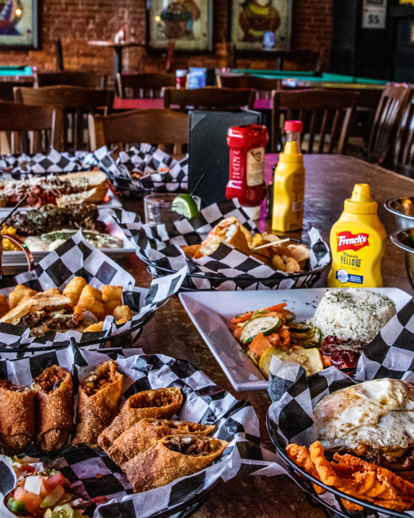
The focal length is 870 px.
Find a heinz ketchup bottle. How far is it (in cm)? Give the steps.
Position in the image: (246, 164)
Edge pixels: (246, 206), (247, 124)
Apparent size = √((247 - 246)² + (206 - 124)²) = 82 px
Physical size ≈ 14.0 cm
Depth = focal length · physical size / apparent size = 870 · 14.0 / 82 = 148.5 cm
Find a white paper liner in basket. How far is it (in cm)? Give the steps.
Position in the image: (222, 258)
Edge pixels: (126, 234), (325, 265)
Apparent size = √((325 - 126)² + (265 - 234)²) = 201 px
Physical size ≈ 28.4 cm
Depth = focal length · physical size / apparent size = 870 · 28.4 / 201 = 122.9 cm
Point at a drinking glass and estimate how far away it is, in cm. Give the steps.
Position in the image: (162, 208)
Edge pixels: (144, 212), (200, 200)
Apparent size = √((200 - 144)² + (212 - 200)²) = 57 px
Physical size ≈ 9.6 cm
Depth = focal length · physical size / apparent size = 870 · 9.6 / 57 = 146.5 cm
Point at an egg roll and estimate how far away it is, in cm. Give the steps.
Position in the image: (151, 436)
Edge pixels: (107, 450), (212, 425)
Apparent size = √((212 - 107)² + (450 - 425)²) = 108 px
Physical size ≈ 11.2 cm
Depth = focal length · physical size / apparent size = 870 · 11.2 / 108 = 90.2 cm
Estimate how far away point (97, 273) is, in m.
1.218
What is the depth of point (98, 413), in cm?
93.0
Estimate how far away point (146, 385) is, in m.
0.963
